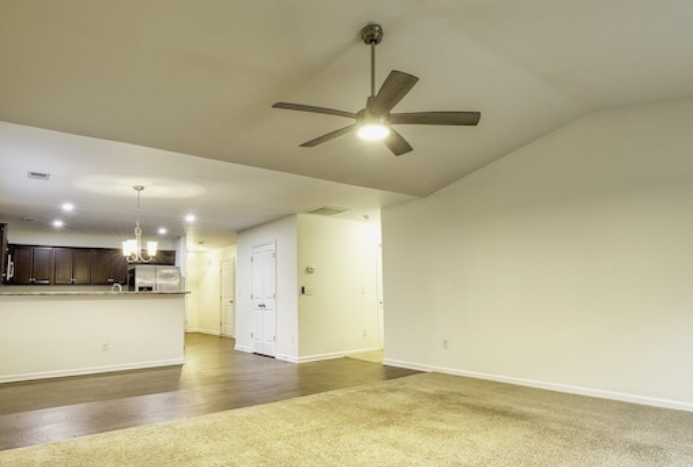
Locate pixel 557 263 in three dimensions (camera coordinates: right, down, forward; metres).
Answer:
(2.30, 0.33, 4.92)

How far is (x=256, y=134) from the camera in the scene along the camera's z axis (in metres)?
3.99

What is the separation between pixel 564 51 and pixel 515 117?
111 centimetres

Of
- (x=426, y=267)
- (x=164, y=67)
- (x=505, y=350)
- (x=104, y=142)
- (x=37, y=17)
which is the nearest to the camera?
(x=37, y=17)

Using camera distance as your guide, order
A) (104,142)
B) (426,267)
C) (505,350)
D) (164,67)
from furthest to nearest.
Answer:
1. (426,267)
2. (505,350)
3. (104,142)
4. (164,67)

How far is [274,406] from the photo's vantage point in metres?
4.05

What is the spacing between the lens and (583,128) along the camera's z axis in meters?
4.79

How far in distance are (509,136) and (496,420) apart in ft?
9.69

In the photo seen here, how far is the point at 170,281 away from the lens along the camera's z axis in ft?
30.1

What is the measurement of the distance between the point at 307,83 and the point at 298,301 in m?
4.22

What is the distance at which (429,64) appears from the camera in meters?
3.41

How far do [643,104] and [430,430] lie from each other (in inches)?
145

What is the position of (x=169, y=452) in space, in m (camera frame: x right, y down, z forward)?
(-1.21, 1.49, 2.85)

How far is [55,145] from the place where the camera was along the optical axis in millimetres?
3777

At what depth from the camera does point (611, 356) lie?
4442 mm

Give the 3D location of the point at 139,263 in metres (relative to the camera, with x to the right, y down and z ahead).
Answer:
(-4.50, 0.65, 9.13)

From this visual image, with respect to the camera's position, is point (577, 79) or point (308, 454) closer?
point (308, 454)

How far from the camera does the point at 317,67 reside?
10.6ft

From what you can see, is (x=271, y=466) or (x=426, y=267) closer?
(x=271, y=466)

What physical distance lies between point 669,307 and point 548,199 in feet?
5.04

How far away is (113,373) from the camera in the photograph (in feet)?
18.9

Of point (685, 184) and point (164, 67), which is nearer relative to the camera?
point (164, 67)

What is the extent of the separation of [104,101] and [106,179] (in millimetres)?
2007
